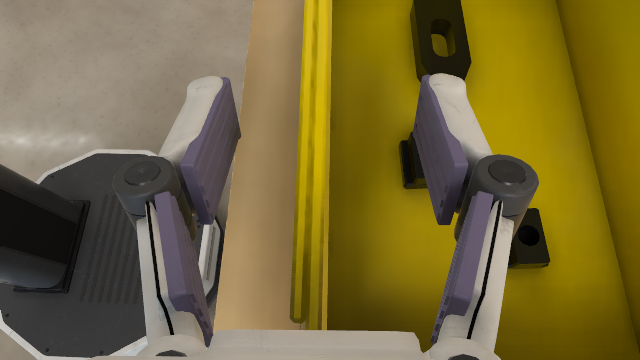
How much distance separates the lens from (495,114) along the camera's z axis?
249 mm

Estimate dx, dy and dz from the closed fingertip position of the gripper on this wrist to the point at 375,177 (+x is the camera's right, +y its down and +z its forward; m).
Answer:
(0.030, 0.017, 0.101)

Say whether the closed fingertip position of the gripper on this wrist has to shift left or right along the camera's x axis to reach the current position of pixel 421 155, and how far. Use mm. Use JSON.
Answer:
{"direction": "right", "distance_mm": 31}

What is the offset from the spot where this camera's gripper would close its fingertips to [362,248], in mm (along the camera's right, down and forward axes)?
(21, 55, 87)

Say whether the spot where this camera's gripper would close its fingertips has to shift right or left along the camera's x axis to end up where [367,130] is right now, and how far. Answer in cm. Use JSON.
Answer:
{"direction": "right", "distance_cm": 2.7}

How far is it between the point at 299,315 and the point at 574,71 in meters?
0.25

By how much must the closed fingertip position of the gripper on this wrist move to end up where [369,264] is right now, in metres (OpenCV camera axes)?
(0.025, 0.063, 0.083)

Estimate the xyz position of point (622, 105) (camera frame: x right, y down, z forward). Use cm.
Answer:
(15.7, -3.9, 21.4)

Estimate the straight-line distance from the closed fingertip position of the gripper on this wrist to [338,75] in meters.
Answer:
0.14

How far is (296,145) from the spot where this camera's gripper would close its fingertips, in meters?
0.12

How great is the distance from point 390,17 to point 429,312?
0.19 metres

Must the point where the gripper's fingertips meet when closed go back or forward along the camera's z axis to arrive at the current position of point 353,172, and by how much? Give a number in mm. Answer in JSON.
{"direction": "forward", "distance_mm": 103}

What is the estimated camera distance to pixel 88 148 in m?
1.44

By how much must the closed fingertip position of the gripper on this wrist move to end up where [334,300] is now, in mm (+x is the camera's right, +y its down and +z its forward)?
(6, 80, 77)

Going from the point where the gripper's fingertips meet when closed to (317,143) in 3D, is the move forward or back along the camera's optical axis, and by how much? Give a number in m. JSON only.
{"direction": "back", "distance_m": 0.018}

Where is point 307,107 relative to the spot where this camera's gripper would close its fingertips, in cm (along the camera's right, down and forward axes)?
(-0.5, -0.3, -1.3)

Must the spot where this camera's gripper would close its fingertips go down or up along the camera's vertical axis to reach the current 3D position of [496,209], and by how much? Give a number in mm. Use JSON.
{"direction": "down", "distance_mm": 25}

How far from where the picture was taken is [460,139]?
109 millimetres

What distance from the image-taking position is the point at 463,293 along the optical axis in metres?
0.08

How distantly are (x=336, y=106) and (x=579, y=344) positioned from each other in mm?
180
